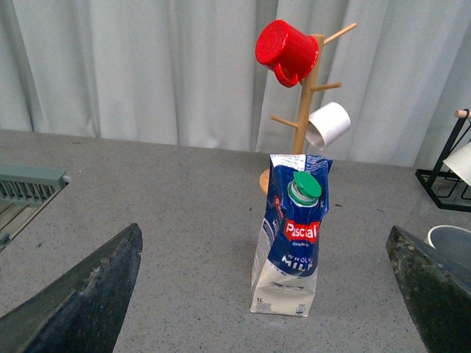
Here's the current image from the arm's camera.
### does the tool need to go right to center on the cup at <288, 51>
yes

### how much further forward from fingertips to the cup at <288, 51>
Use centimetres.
approx. 36.7 centimetres

